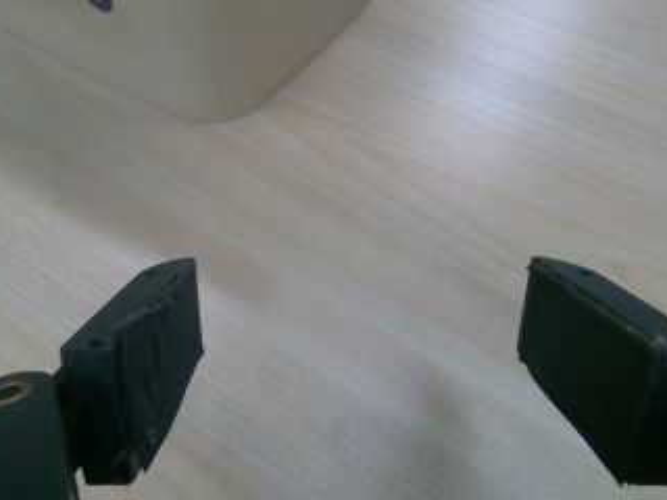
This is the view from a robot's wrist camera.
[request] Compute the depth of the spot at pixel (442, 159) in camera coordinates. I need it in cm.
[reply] The depth is 17.4 cm.
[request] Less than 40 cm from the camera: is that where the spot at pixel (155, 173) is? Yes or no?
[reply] Yes.
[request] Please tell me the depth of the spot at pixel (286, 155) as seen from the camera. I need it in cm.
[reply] 16.9 cm from the camera.
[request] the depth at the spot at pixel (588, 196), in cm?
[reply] 17.0 cm or so.
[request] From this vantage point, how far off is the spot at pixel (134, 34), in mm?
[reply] Maybe 148 mm.
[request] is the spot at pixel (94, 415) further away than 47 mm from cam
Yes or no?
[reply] Yes.
